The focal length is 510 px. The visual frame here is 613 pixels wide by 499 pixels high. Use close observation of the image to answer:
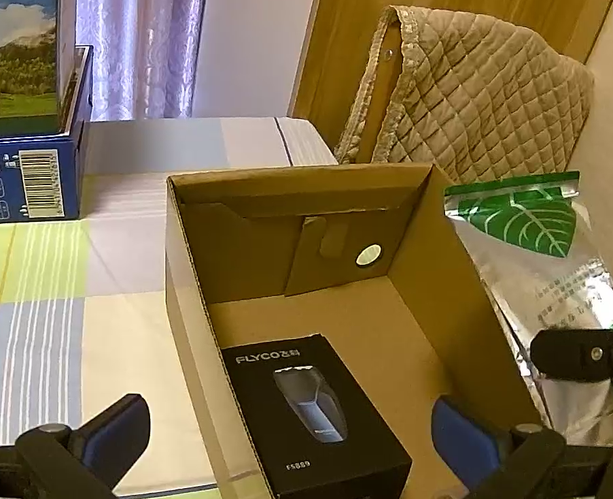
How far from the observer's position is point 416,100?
0.63 m

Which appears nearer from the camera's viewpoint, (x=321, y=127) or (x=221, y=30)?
(x=321, y=127)

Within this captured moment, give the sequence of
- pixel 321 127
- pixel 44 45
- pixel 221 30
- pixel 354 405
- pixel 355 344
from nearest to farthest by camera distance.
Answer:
pixel 354 405 → pixel 44 45 → pixel 355 344 → pixel 321 127 → pixel 221 30

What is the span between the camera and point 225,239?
36.1 centimetres

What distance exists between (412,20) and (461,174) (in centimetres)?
26.3

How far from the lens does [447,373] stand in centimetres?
40.7

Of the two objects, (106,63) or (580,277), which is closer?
(580,277)

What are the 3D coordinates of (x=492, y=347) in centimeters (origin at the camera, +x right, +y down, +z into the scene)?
(13.8, 7.1, 35.4)

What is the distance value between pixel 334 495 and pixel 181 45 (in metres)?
1.33

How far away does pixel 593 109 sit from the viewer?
748 mm

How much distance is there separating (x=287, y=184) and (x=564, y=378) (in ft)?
0.73

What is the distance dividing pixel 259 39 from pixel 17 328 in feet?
2.04

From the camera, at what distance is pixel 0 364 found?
0.32 m

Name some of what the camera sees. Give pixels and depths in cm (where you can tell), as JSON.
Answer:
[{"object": "cardboard box", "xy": [196, 324]}, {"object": "black shaver box", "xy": [316, 433], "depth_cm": 26.6}]

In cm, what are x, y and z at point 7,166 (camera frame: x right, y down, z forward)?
(-25.8, -7.5, 38.2)

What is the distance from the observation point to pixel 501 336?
13.52 inches

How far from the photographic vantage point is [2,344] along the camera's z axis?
33.2 cm

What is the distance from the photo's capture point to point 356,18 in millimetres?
594
